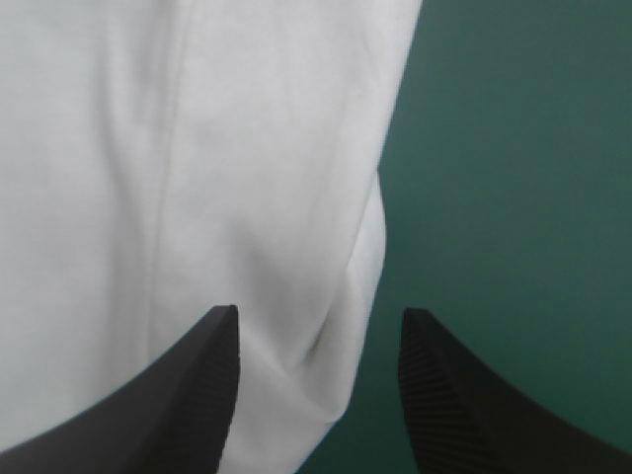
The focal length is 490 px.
To grasp the fabric at <192, 142>, the jaws have to slide left.
The fingertips would draw even with the fabric at <192, 142> after a forward move of 5 cm.
